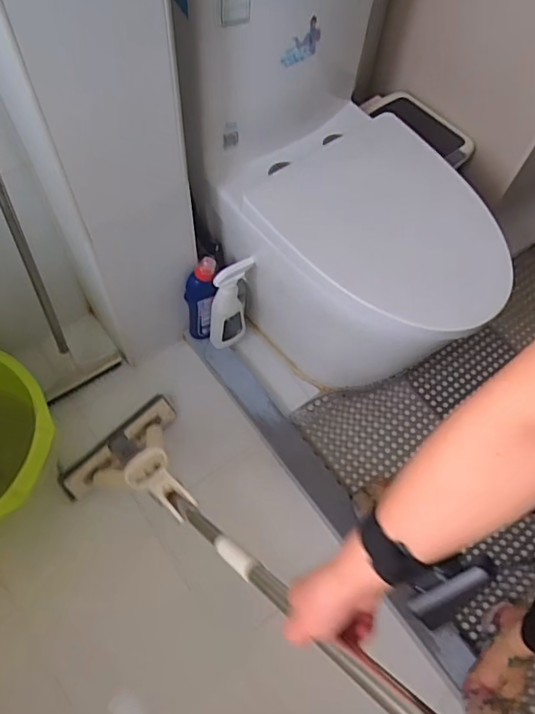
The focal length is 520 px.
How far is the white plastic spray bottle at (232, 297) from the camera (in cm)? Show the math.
Edges: (236, 261), (223, 348)
Physical span ≈ 19.3 cm
Span in pixels = √((236 − 223)² + (348 − 261)²) = 88 px
Distance from the camera = focal length × physical span ÷ span in pixels = 520 × 19.3 ÷ 88 = 114.0 cm
